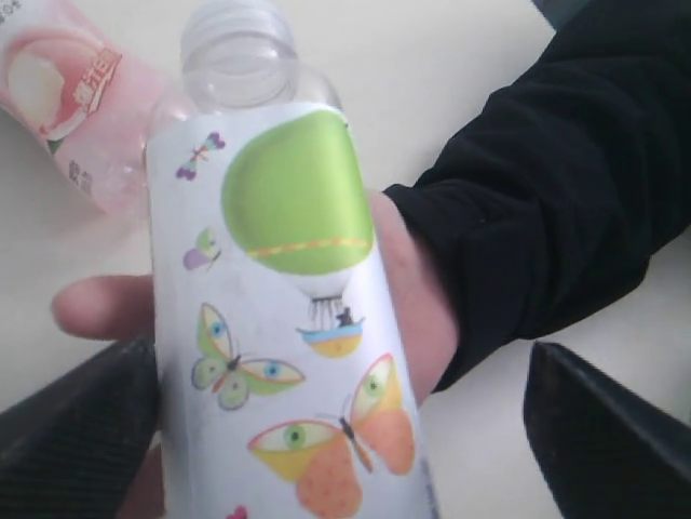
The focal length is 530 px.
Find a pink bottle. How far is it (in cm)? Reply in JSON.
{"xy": [84, 96], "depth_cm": 22.4}
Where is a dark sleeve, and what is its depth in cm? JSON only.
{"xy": [543, 210], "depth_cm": 23.8}
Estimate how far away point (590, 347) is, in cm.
36.7
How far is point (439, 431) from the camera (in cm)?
28.6
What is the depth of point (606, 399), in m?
0.091
